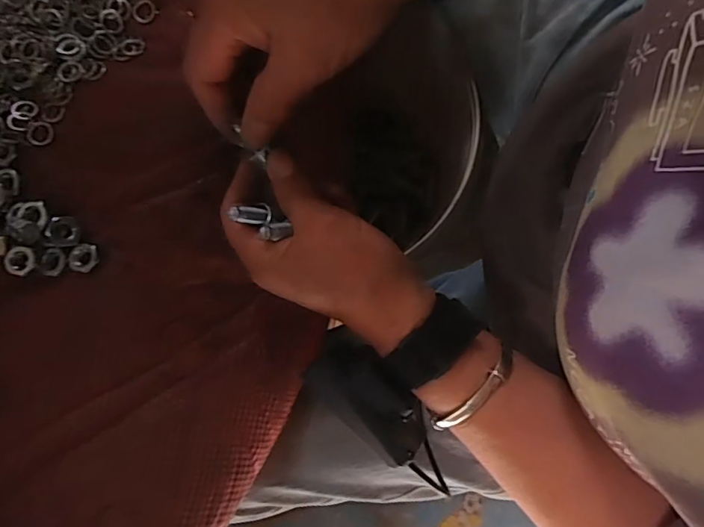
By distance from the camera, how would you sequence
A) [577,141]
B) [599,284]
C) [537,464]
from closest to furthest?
[599,284] < [537,464] < [577,141]

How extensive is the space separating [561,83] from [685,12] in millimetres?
148

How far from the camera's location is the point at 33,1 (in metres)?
0.30

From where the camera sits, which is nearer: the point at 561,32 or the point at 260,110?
the point at 260,110

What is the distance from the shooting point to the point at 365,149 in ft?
2.02

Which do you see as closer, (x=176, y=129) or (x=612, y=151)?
(x=612, y=151)

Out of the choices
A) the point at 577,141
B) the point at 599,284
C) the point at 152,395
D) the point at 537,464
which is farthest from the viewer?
the point at 577,141

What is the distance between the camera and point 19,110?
11.47 inches

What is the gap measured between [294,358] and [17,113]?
0.22 meters

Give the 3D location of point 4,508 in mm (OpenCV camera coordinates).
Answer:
(-172, 121, 249)

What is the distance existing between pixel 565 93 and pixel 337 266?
0.21 meters

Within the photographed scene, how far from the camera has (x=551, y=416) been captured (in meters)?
0.25

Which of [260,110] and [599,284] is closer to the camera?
[599,284]

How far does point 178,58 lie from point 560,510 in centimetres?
31.8

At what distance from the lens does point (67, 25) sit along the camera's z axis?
0.30m

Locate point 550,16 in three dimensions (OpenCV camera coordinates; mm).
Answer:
(149, -186, 379)

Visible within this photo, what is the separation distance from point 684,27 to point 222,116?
208 millimetres

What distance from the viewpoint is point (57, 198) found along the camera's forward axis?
0.925 ft

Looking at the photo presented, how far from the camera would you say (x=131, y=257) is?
282 mm

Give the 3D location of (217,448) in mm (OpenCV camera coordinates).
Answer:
(-75, 103, 280)

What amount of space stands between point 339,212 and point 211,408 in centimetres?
13.3

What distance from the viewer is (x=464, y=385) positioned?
253mm

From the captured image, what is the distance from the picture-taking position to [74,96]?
0.956 ft
